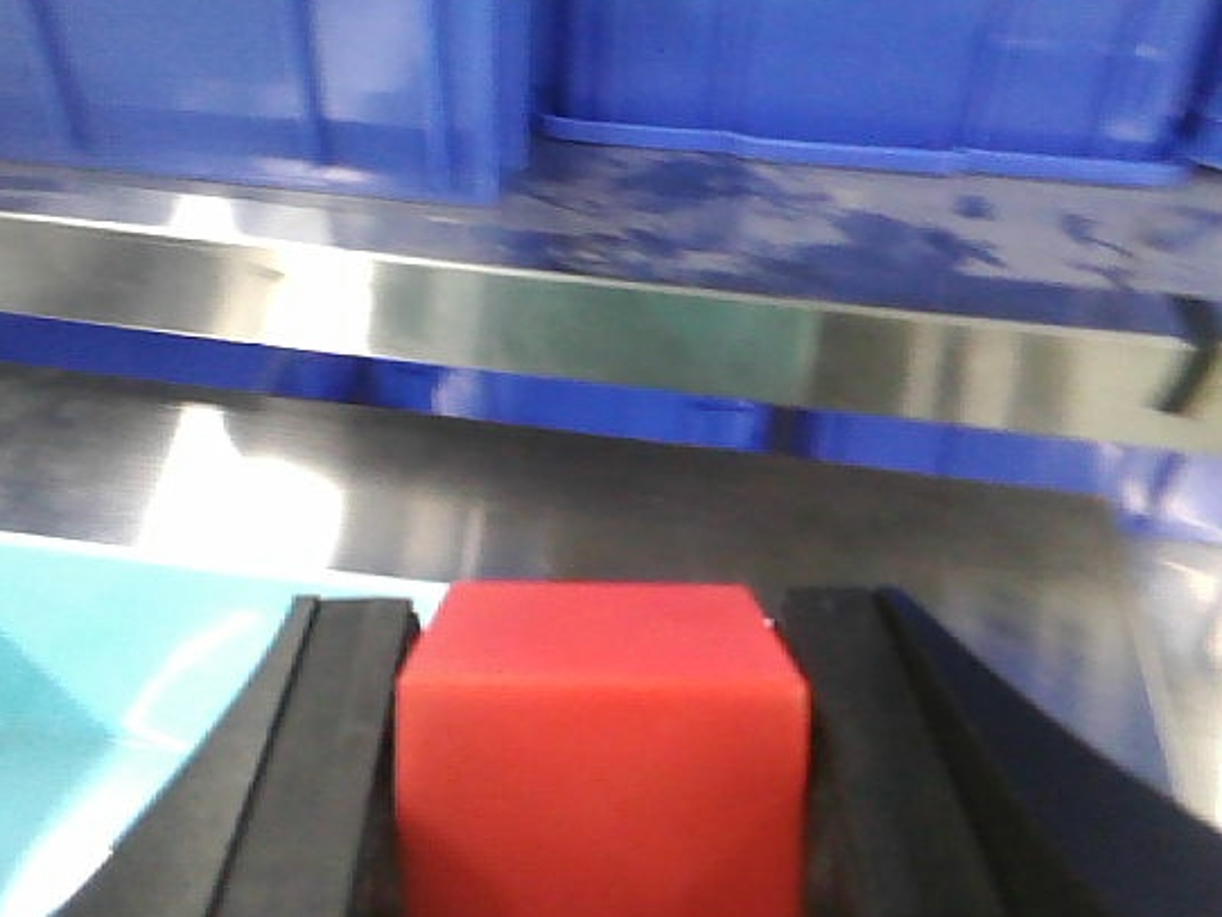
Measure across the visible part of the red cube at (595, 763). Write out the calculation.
Physical size: about 3.3 cm
Endpoints: (398, 763), (807, 763)
Size in the image = 807 - 398 = 409 px
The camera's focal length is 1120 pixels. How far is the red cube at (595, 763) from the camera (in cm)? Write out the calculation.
Distance from the camera = focal length * physical size / size in the image = 1120 * 3.3 / 409 = 9.0 cm
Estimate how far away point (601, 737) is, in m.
0.09
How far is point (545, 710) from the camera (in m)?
0.09
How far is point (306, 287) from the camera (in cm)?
52.9
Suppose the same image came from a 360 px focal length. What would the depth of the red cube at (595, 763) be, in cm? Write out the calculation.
Distance from the camera = focal length * physical size / size in the image = 360 * 3.3 / 409 = 2.9 cm
